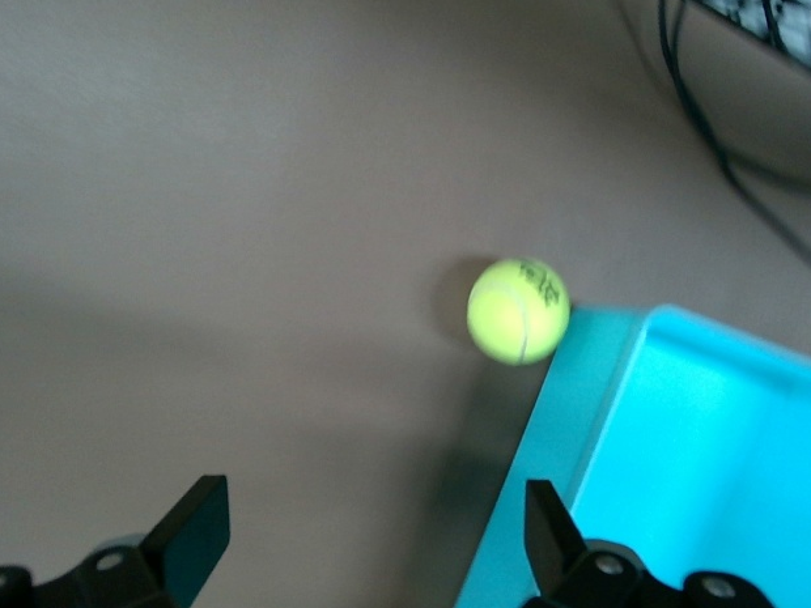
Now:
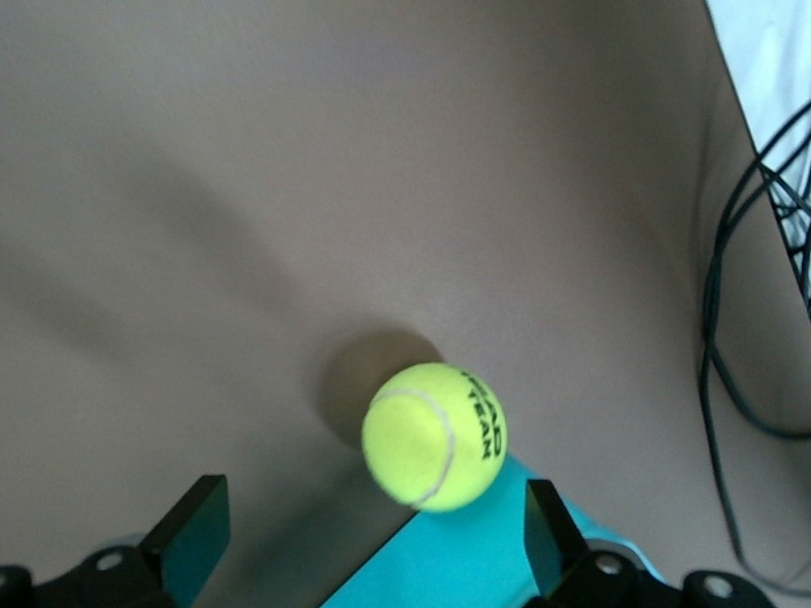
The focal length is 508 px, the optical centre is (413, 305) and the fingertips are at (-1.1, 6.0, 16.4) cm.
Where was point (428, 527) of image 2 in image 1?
[552, 375]
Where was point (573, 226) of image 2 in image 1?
[547, 126]
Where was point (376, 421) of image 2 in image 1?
[473, 318]
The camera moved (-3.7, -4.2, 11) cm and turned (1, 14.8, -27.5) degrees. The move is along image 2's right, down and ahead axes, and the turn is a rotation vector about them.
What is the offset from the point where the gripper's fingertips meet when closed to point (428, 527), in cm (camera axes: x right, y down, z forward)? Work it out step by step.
Same point in image 1: (552, 375)
Lens distortion: small
With the camera's turn undone = (552, 375) rotated by (-1, -14.8, 27.5) degrees = (374, 406)
Shift in y = 406 - 527 = -121 px
Pixels from centre = 406 - 305 = 101 px
Depth = (focal length * move down - pixels from centre * move ahead) / shift = (508 * (-4.2) - 101 * 11) / (-121) = (-2133.6 - 1111) / (-121) = -3244.6 / (-121) = 26.8 cm
Right of the camera = (x - centre x) * depth / focal length = (428 - 413) * 26.8 / 508 = 0.8 cm
Down from the camera = (y - centre y) * depth / focal length = (527 - 305) * 26.8 / 508 = 11.7 cm
From the fingertips = (right, down, depth) - fingertips = (0.8, 11.7, 26.8) - (-1.1, 6.0, 16.4) = (1.9, 5.7, 10.4) cm
If I closed now, would that point be between the fingertips? no
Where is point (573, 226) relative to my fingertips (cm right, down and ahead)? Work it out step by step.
Same point in image 1: (547, 126)
Lens distortion: small
With the camera's turn undone = (547, 126) rotated by (-1, -14.8, 27.5) degrees = (478, 192)
Shift in x = 478 - 573 = -95 px
Pixels from centre = 478 - 413 = 65 px
Depth = (focal length * move right - pixels from centre * move ahead) / shift = (508 * (-3.7) - 65 * 11) / (-95) = (-1879.6 - 715) / (-95) = -2594.6 / (-95) = 27.3 cm
Right of the camera = (x - centre x) * depth / focal length = (573 - 413) * 27.3 / 508 = 8.6 cm
Down from the camera = (y - centre y) * depth / focal length = (226 - 305) * 27.3 / 508 = -4.2 cm
From the fingertips = (right, down, depth) - fingertips = (8.6, -4.2, 27.3) - (-1.1, 6.0, 16.4) = (9.7, -10.2, 10.9) cm
If I closed now, would that point be between the fingertips? no
